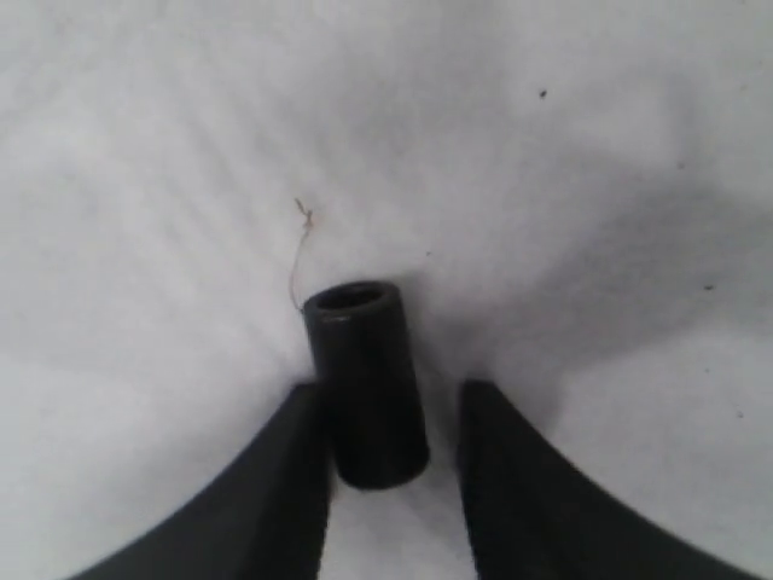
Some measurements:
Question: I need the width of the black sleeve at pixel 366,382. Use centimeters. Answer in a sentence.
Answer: The width of the black sleeve at pixel 366,382 is 1.6 cm.

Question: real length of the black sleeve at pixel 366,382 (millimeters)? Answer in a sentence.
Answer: A ruler laid along the black sleeve at pixel 366,382 would read about 37 mm.

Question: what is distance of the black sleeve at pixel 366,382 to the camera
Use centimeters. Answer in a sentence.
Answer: The camera sees the black sleeve at pixel 366,382 at a depth of 9.9 cm.

